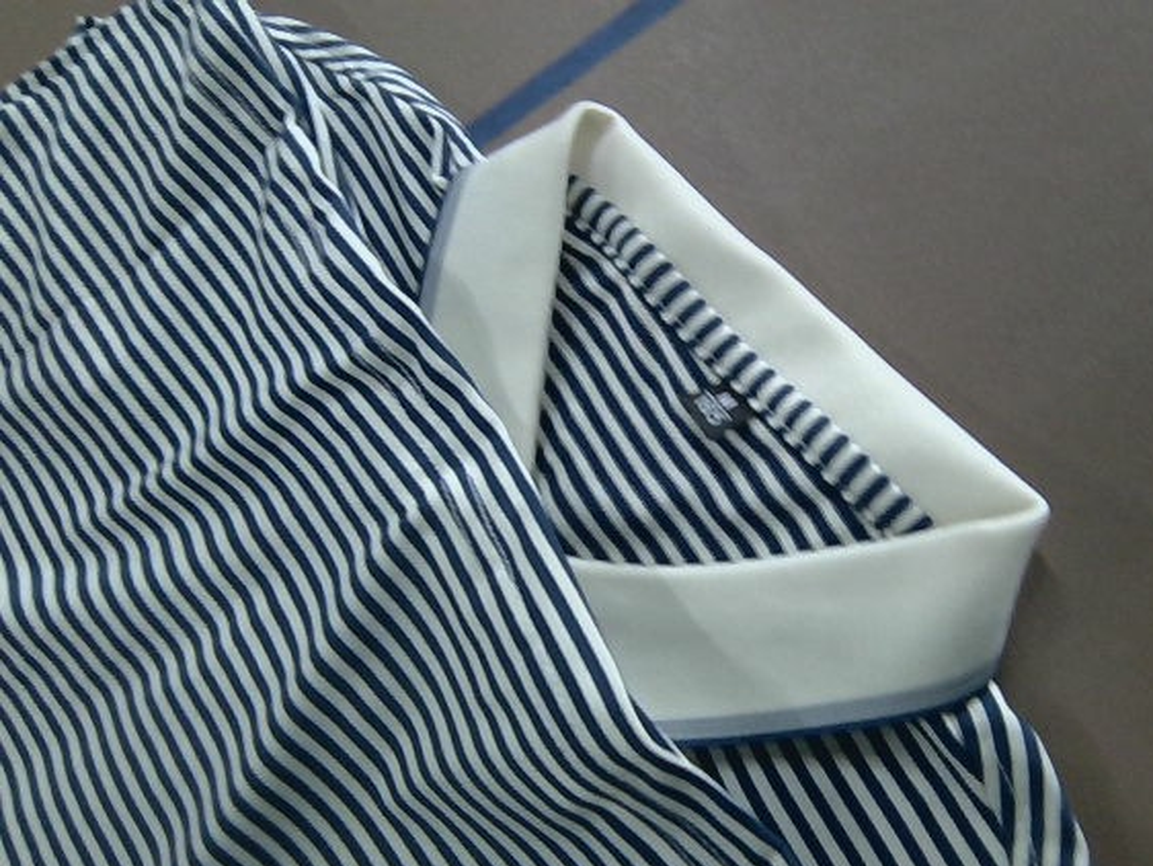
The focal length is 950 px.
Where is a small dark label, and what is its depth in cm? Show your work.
Location: (719, 411)
Endpoints: (694, 419), (738, 397)
Span in the image = sqrt((738 - 694)**2 + (419 - 397)**2) = 49 px
True span ~ 1.3 cm
Depth = focal length * true span / span in the image = 950 * 1.3 / 49 = 25.2 cm
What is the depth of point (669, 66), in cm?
27.1
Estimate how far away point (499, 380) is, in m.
0.253
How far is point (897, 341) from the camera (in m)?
0.239
